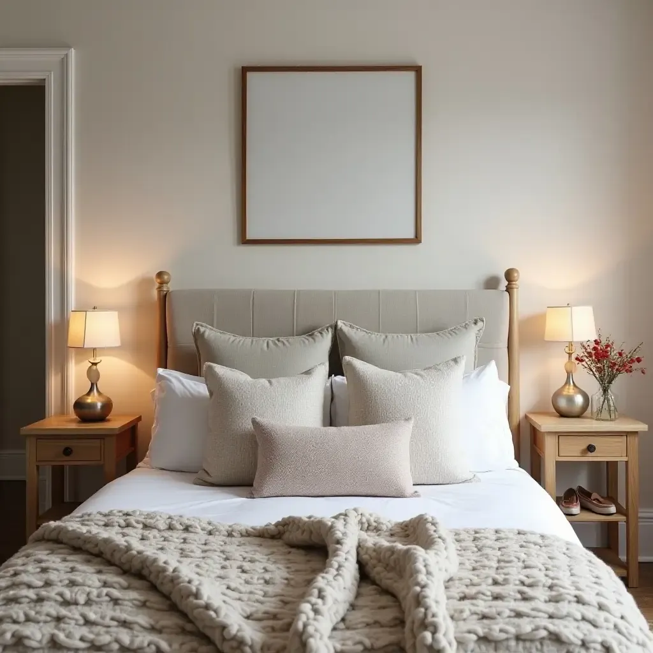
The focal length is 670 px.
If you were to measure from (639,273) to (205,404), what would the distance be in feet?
6.95

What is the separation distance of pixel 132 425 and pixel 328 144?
1.61 meters

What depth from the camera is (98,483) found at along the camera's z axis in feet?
10.7

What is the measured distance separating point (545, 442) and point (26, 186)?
3.87 m

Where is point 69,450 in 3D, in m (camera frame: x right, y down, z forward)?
(-1.10, 0.53, 2.88)

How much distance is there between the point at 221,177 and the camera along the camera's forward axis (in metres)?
3.22

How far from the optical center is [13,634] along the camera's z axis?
3.96 feet

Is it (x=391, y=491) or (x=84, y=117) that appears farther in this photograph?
(x=84, y=117)

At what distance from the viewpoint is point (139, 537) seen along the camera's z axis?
1623 millimetres

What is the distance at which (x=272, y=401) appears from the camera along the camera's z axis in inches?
93.9

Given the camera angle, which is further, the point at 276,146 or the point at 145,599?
the point at 276,146

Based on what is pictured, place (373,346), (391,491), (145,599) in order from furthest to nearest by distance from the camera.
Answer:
(373,346) > (391,491) > (145,599)

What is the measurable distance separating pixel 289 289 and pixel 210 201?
0.57 meters

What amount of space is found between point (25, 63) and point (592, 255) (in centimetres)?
286

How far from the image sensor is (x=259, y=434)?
224cm

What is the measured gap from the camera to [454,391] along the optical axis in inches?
96.8

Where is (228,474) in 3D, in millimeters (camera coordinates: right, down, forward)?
(-341, 517, 2344)

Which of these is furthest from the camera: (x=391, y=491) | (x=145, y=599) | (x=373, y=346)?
(x=373, y=346)

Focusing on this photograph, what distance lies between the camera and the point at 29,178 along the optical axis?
4734 millimetres

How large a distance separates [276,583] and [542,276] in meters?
2.27

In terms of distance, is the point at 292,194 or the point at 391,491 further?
the point at 292,194

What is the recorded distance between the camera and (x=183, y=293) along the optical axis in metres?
3.09

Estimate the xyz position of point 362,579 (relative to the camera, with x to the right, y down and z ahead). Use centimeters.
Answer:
(8, 53, 141)
